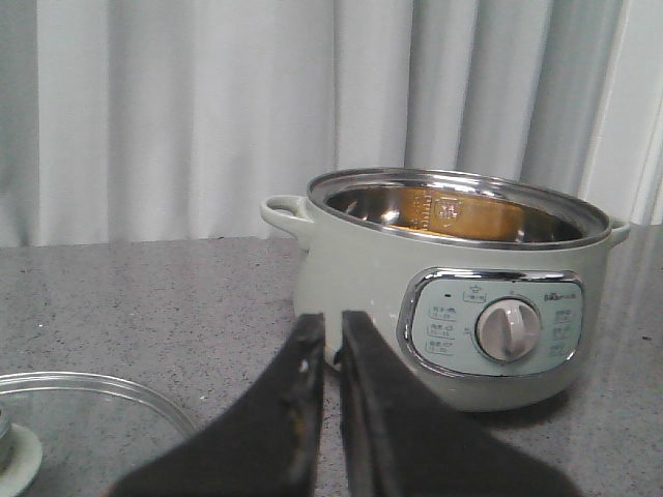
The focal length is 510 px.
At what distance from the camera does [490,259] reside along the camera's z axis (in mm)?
314

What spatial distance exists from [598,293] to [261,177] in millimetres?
440

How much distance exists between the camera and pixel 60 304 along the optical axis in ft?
1.622

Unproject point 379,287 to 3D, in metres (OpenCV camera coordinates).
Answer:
(0.032, 0.040, 0.343)

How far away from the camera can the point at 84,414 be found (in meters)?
0.350

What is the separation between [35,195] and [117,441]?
407 millimetres

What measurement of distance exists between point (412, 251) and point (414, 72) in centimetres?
47.9

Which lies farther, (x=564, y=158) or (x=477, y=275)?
(x=564, y=158)

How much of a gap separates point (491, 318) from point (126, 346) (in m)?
0.299

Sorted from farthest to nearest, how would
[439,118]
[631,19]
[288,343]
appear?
[631,19]
[439,118]
[288,343]

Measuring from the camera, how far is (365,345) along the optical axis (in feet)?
0.306

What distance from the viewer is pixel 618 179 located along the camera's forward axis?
2.957ft

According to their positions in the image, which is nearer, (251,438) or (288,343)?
(251,438)

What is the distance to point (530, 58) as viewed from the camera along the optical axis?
2.522 feet

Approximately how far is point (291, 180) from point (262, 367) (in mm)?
322

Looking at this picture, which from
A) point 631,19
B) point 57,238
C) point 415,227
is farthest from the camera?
point 631,19

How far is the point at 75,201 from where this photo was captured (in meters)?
0.629

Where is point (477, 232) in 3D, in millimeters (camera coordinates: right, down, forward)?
(146, 5, 516)

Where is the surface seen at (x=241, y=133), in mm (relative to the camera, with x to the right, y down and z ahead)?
(-117, -123, 660)

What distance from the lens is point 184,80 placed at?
63.7 cm

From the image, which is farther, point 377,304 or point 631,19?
point 631,19

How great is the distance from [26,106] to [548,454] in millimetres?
625

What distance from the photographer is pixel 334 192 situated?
0.480 metres
